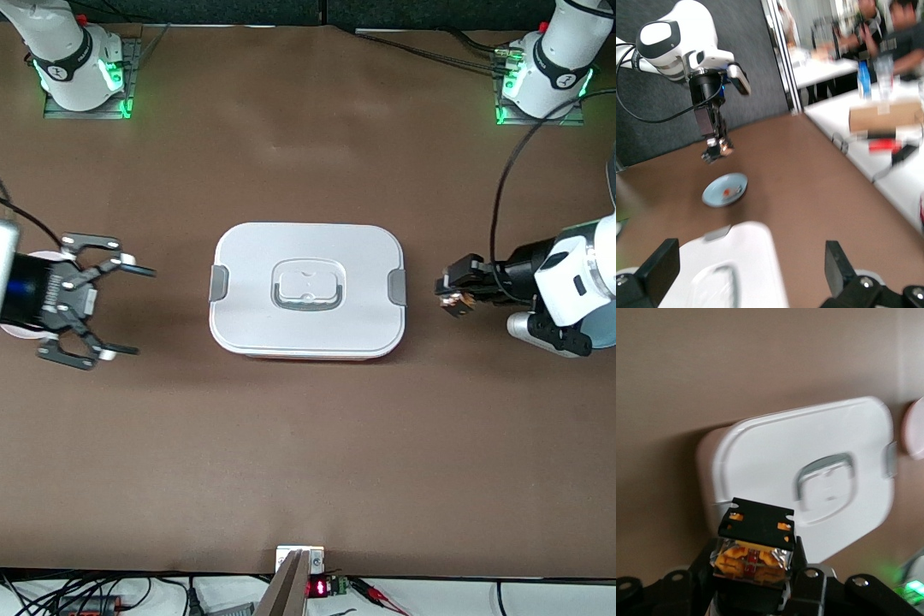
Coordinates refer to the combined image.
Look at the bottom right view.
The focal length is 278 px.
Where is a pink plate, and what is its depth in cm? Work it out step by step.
Location: (922, 426)
Endpoints: (921, 398), (921, 459)
Span in pixels = 459 - 398 = 61 px
True span ≈ 18.2 cm
Depth = focal length * true span / span in pixels = 278 * 18.2 / 61 = 82.9 cm
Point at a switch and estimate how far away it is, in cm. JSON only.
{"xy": [753, 560], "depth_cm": 12.4}
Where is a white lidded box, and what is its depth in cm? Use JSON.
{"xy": [777, 460], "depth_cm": 35.3}
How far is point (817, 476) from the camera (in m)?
0.397
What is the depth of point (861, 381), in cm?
65.8
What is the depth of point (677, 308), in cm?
40.7
